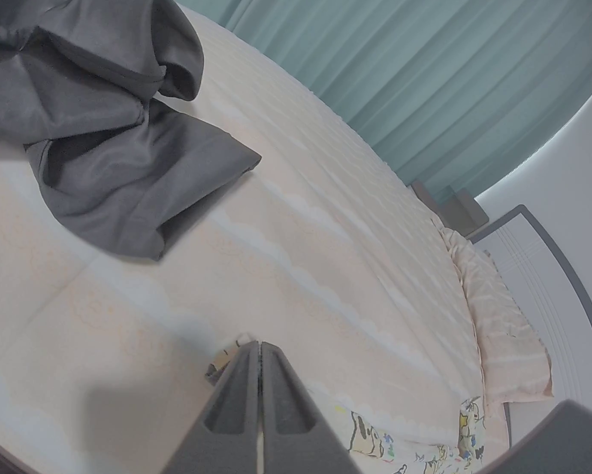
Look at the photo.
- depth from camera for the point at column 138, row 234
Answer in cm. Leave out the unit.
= 8.4
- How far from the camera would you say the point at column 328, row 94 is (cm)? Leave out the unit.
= 105.9
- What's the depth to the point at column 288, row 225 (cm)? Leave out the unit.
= 19.1
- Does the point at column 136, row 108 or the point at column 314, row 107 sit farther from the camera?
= point at column 314, row 107
